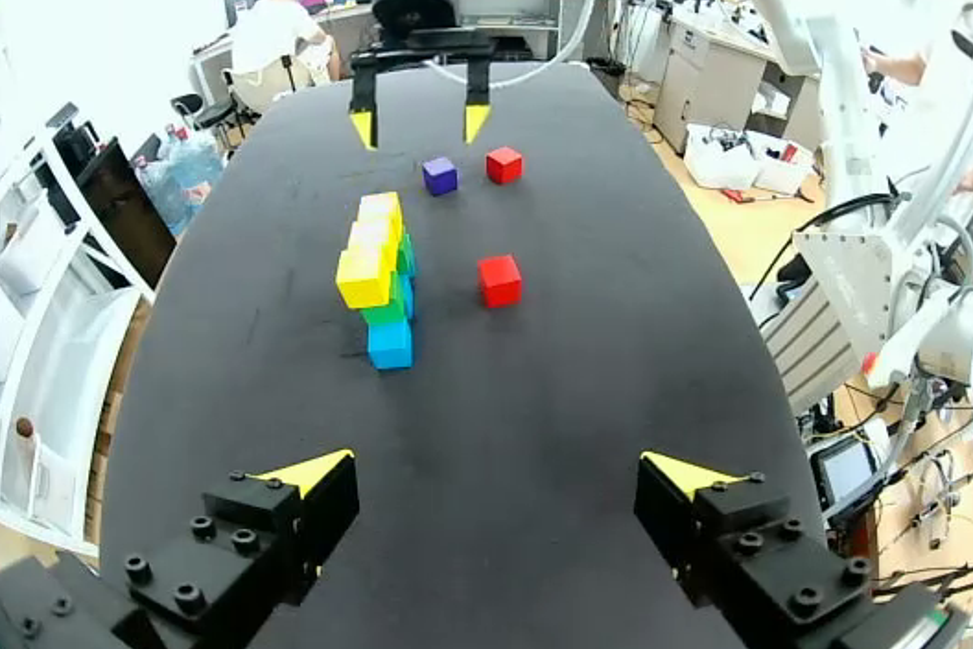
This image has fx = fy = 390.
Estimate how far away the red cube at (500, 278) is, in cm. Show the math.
Physical span ≈ 4.1 cm
Edge pixels: (497, 258), (504, 305)
Apparent span = √((504 - 497)² + (305 - 258)²) = 48 px
Depth = focal length · physical span / apparent span = 390 · 4.1 / 48 = 33.3 cm
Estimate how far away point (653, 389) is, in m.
0.30
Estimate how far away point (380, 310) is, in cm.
27.9
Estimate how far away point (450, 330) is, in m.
0.33
